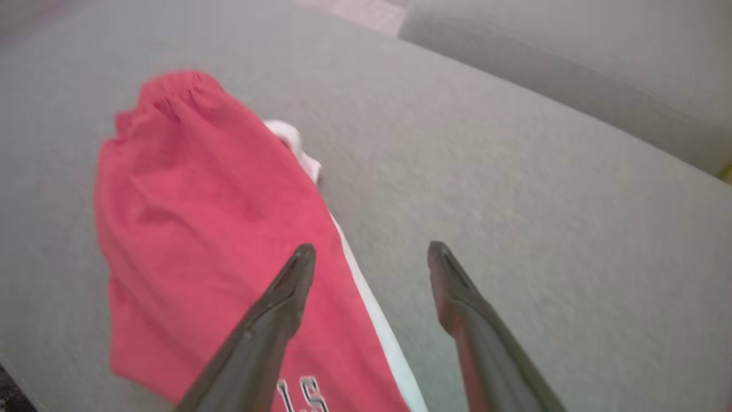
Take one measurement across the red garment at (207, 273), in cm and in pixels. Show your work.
Real size ≈ 14.5 cm
Edges: (110, 312), (333, 223)
Size in pixels = √((333 − 110)² + (312 − 223)²) = 240 px
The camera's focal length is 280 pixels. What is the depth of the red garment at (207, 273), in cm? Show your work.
Distance = focal length × real size ÷ size in pixels = 280 × 14.5 ÷ 240 = 16.9 cm
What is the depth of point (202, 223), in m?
0.161
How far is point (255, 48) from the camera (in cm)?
31.3
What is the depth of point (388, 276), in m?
0.195
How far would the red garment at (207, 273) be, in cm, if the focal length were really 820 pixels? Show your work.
Distance = focal length × real size ÷ size in pixels = 820 × 14.5 ÷ 240 = 49.5 cm
